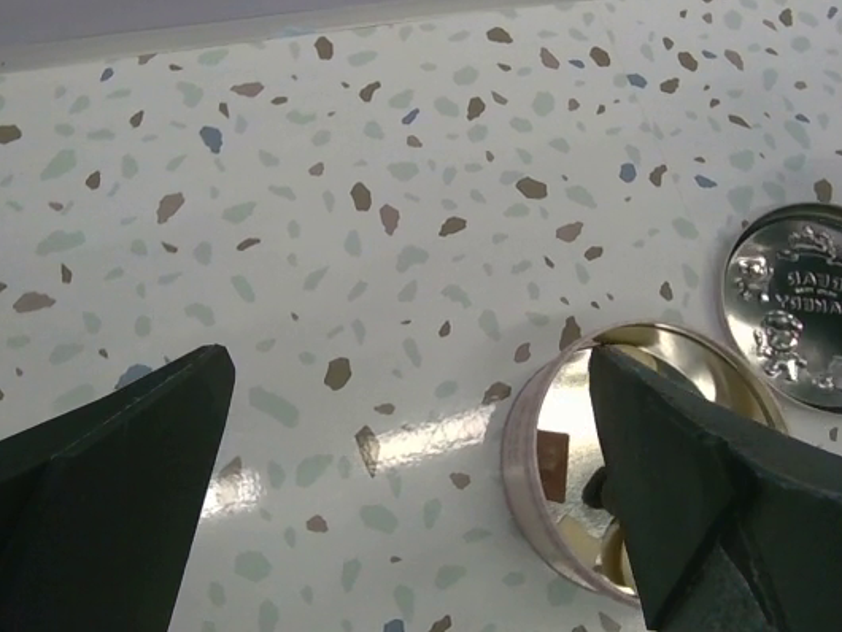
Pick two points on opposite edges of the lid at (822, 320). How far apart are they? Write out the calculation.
True size ≈ 13.7 cm
Opposite edges: (799, 206), (840, 410)
Size in the image = sqrt((840 - 799)^2 + (410 - 206)^2) = 208 px
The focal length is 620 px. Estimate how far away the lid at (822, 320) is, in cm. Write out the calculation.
Depth = focal length * true size / size in the image = 620 * 13.7 / 208 = 40.8 cm
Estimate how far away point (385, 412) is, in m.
0.34
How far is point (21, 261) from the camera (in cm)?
35.0
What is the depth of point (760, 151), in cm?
45.0
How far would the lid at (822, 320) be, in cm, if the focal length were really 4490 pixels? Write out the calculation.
Depth = focal length * true size / size in the image = 4490 * 13.7 / 208 = 295.7 cm
